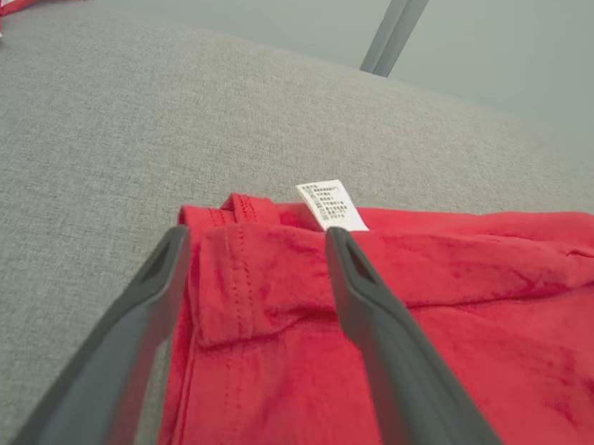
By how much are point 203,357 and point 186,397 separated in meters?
0.015

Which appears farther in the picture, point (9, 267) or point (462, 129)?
point (462, 129)

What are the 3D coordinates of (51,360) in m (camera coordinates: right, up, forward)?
(-0.086, -0.049, 0.110)

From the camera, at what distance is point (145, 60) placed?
250 millimetres

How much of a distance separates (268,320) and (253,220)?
0.049m

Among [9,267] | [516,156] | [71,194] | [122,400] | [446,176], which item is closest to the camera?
[122,400]

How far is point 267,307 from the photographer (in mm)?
135

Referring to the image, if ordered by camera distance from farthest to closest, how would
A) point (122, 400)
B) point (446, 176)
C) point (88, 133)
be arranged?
point (446, 176), point (88, 133), point (122, 400)

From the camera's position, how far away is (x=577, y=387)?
0.570 ft

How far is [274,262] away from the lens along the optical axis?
0.470 feet

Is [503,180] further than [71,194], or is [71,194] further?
[503,180]

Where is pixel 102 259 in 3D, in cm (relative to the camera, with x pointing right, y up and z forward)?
(-8.2, -1.6, 13.7)

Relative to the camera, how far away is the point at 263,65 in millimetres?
310

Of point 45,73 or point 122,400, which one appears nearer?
point 122,400

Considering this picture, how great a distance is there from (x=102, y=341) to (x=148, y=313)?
1.1 centimetres

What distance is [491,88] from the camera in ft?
2.469

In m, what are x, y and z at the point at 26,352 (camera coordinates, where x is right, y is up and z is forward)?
(-0.094, -0.046, 0.108)

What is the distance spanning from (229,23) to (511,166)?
1.616 ft

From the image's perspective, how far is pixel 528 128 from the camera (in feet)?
1.352

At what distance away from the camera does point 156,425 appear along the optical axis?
0.113 metres

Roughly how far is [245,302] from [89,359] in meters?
0.074

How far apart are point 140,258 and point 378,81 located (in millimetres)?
324

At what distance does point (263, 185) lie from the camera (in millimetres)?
198
